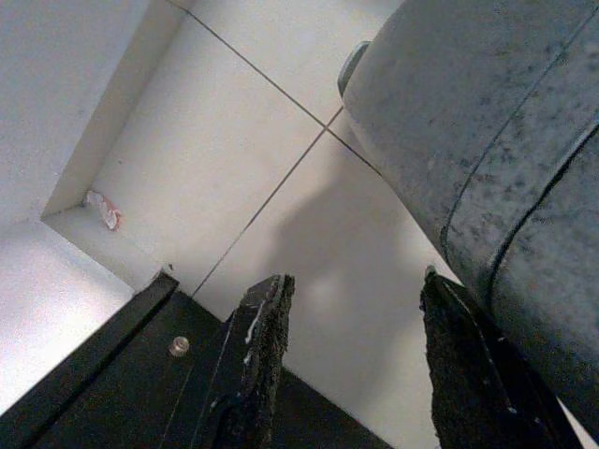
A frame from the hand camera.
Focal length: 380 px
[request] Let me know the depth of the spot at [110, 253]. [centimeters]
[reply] 64.3 cm
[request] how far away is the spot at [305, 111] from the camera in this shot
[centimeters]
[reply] 59.8 cm
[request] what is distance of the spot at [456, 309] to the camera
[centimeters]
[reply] 8.2 cm
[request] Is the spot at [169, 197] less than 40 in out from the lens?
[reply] Yep
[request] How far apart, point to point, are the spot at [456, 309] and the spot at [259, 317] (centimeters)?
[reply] 4.3 cm
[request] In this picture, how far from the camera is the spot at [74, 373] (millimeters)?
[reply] 450 mm
